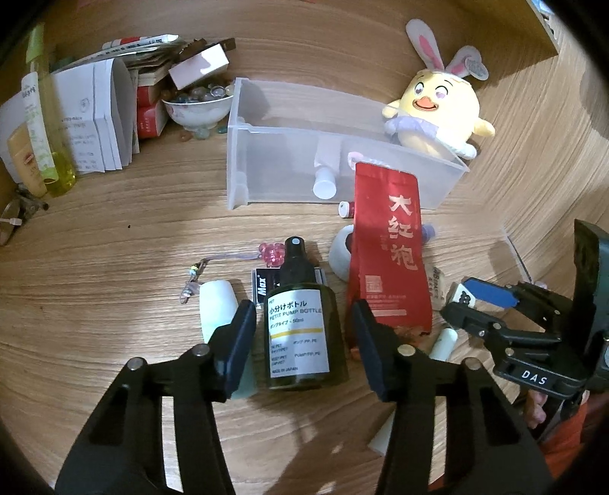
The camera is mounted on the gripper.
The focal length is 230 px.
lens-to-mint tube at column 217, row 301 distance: 0.129 m
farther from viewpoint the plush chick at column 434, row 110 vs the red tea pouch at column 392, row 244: The plush chick
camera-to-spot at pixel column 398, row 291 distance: 0.135 m
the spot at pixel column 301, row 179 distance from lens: 0.192 m
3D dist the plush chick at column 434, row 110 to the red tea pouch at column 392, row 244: 0.289 m
